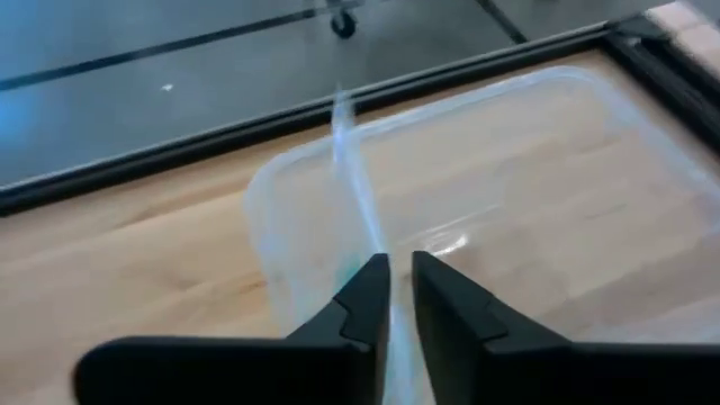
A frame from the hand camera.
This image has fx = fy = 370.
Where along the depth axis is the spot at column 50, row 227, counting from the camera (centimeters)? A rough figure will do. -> 37
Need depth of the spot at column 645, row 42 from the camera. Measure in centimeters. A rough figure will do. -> 48
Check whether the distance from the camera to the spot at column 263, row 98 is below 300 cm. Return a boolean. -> True
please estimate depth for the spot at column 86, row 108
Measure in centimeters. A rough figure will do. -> 169
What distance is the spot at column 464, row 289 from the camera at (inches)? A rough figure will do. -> 3
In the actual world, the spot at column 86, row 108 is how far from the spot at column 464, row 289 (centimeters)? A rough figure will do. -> 214
